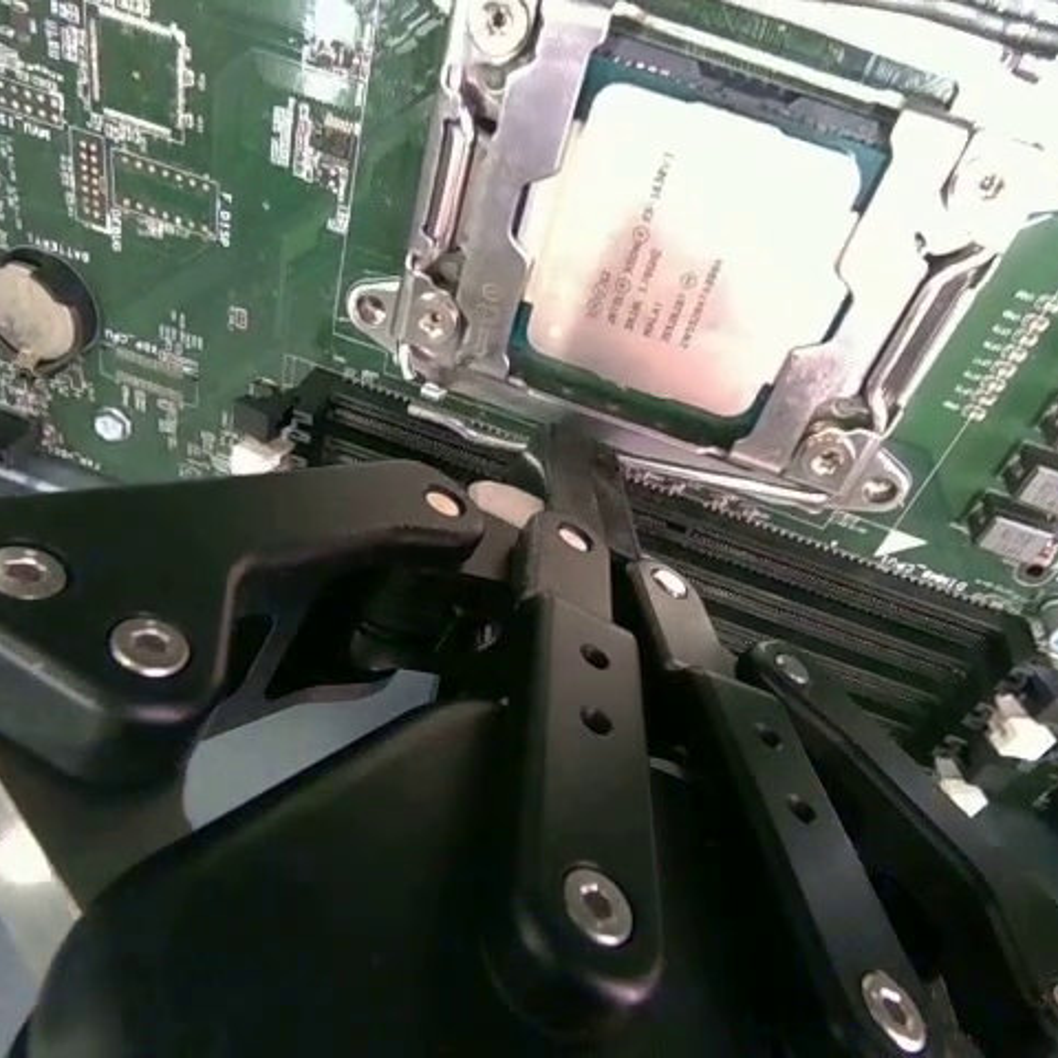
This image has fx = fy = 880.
Would panning the wrist camera slightly left bring the green motherboard at (212, 155) nearer the image centre? Return JSON.
=> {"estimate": "yes"}
From the viewpoint of someone looking out from the camera, is the chip at (688, 232) on their left or right? Return JSON.
=> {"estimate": "right"}
